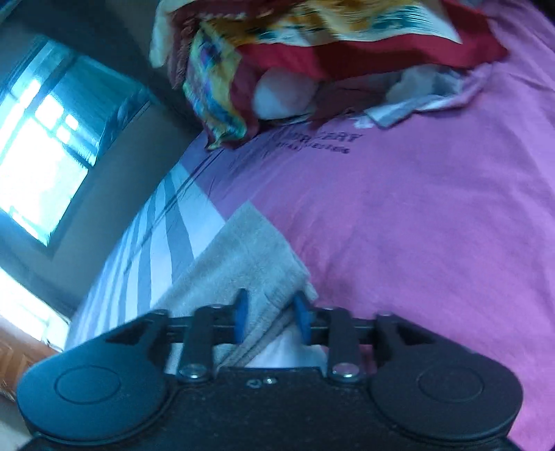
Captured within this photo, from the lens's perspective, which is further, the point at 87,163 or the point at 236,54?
the point at 87,163

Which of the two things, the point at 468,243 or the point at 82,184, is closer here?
the point at 468,243

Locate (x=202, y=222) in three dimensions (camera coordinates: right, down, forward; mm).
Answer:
(-107, -25, 395)

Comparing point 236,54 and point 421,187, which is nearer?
point 421,187

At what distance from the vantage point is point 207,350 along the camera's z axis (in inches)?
2.62

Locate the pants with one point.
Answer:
[243, 264]

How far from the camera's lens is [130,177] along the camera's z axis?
5.657 feet

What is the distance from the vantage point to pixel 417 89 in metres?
0.204

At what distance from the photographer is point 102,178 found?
1.649 metres

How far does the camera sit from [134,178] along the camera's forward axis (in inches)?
68.41

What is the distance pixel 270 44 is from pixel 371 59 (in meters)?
0.128

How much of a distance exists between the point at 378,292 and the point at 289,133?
32.1 cm

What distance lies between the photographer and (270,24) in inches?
10.10

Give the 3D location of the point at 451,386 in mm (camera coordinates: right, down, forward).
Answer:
(43, 35, 43)

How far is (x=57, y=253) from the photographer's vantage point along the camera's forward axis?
5.276 feet

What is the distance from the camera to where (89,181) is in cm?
161.6

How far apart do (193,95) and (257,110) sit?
0.391 metres

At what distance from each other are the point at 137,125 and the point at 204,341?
206.1 cm
